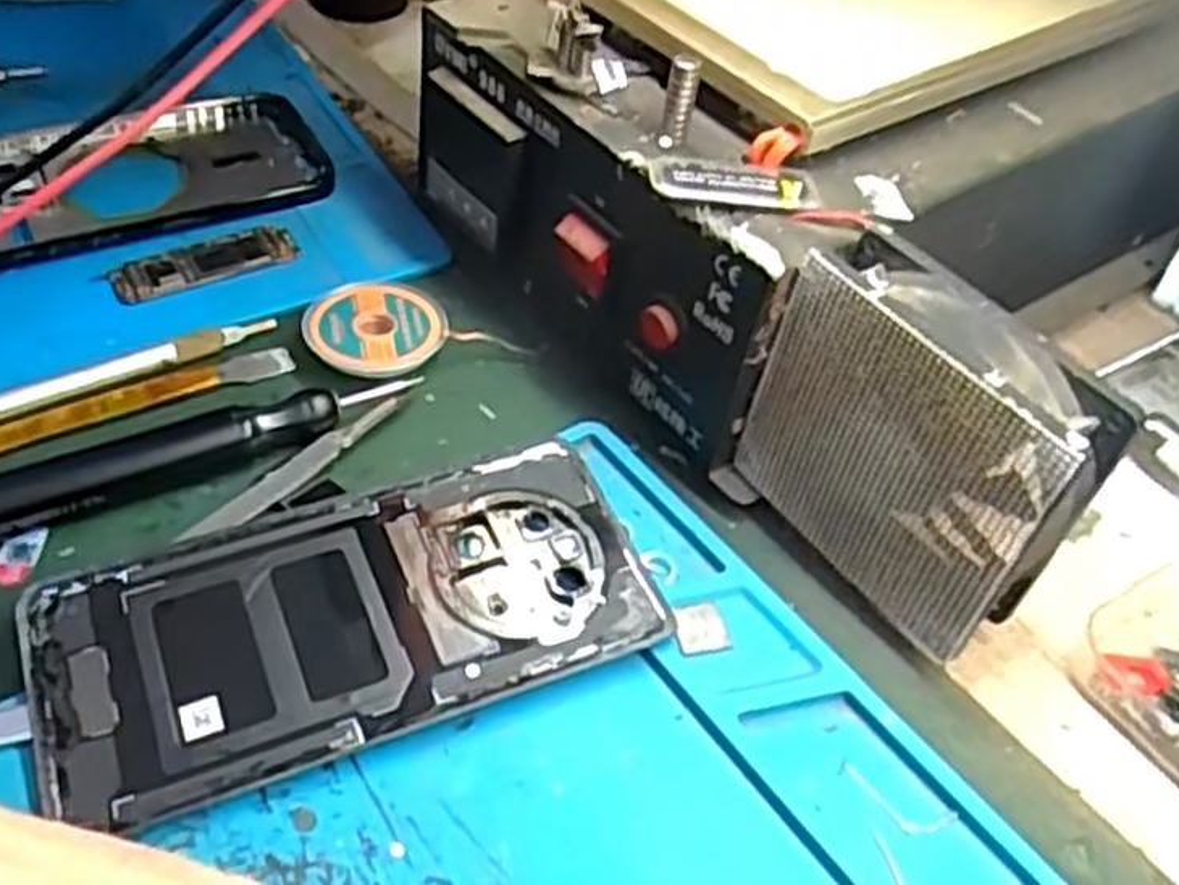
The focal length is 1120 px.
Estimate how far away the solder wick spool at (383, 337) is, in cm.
36.9
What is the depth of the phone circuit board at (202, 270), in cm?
39.3
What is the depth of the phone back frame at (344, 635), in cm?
28.9
